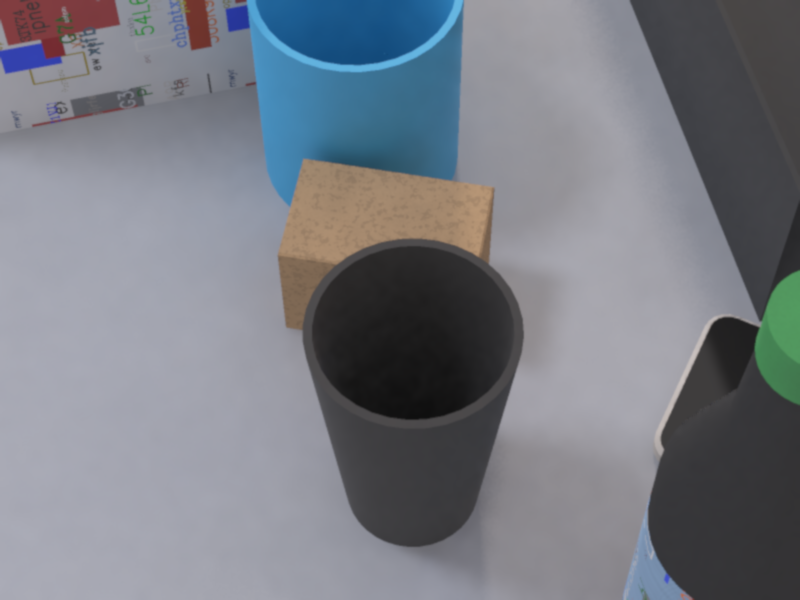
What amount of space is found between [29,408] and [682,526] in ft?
0.939

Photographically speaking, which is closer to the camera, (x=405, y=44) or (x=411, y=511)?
(x=411, y=511)

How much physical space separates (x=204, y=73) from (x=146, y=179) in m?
0.052

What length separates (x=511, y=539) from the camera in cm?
63.7

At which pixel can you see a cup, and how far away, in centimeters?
[412,364], 62.3 centimeters

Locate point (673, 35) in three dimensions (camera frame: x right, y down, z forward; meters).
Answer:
(0.112, -0.109, 0.720)

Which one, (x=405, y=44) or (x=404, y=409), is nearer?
(x=404, y=409)

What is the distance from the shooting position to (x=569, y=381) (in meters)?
0.671

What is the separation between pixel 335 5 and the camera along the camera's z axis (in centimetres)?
70.5

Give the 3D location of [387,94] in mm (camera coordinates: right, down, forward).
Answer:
(-5, -75, 636)

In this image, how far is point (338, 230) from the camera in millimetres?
645

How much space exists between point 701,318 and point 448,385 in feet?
0.391

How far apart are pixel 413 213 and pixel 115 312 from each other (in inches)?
5.08

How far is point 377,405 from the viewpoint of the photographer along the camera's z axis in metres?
0.637

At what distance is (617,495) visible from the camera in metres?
0.646

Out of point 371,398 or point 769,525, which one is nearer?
point 769,525

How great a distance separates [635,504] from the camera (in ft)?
2.113

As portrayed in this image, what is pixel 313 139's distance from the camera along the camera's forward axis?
661 millimetres
